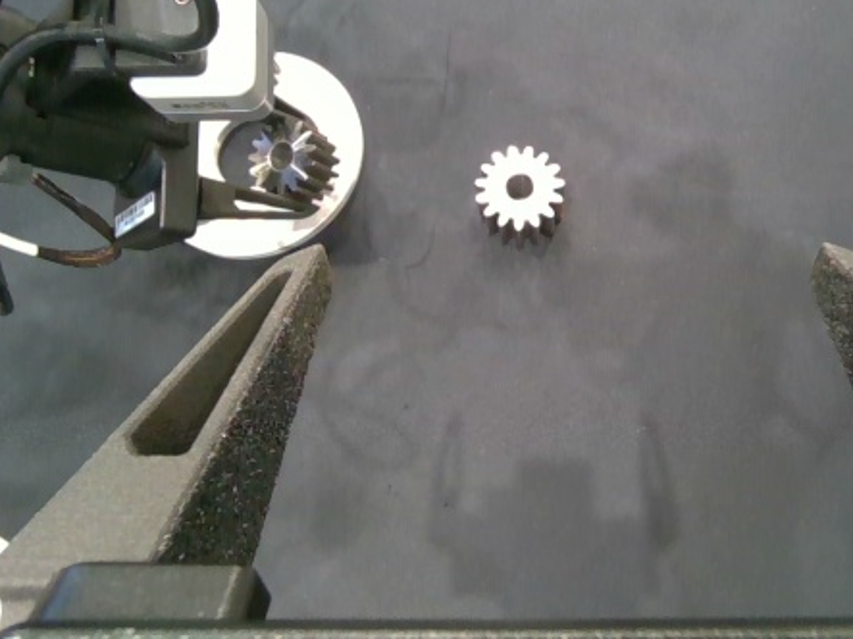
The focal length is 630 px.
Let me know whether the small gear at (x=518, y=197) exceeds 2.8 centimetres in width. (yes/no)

yes

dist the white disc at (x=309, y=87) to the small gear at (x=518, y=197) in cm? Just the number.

15.4

